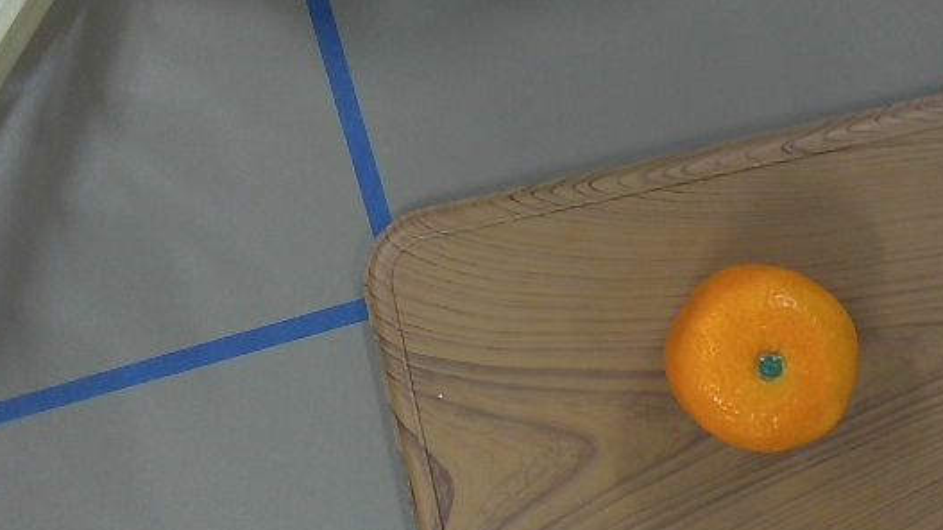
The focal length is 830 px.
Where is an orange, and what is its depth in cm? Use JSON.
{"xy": [763, 346], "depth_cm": 30.2}
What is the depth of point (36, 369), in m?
0.392
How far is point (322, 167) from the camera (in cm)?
37.6
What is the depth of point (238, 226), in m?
0.380
